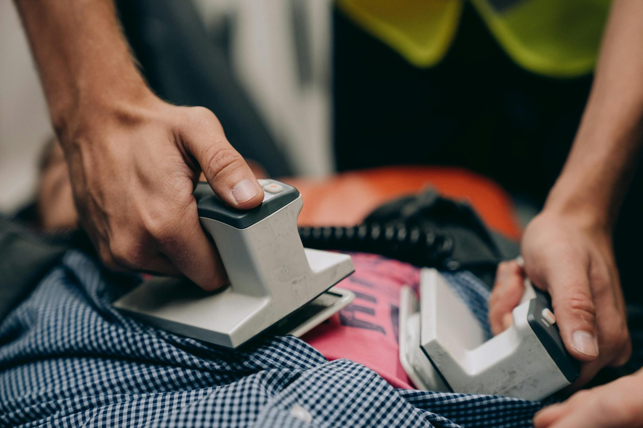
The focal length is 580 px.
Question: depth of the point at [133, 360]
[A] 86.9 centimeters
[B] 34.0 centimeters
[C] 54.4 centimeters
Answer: B

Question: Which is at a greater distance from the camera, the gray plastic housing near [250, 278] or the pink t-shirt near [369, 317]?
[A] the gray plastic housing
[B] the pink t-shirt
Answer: B

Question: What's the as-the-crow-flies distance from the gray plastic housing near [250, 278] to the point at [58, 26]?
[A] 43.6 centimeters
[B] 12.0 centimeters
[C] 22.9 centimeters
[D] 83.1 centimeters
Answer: C

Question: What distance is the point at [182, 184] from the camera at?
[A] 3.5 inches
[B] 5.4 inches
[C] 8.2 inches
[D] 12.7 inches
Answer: D

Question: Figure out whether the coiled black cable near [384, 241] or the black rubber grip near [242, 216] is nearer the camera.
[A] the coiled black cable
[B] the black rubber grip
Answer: B

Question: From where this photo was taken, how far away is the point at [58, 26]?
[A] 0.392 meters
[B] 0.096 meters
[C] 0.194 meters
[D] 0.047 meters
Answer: A

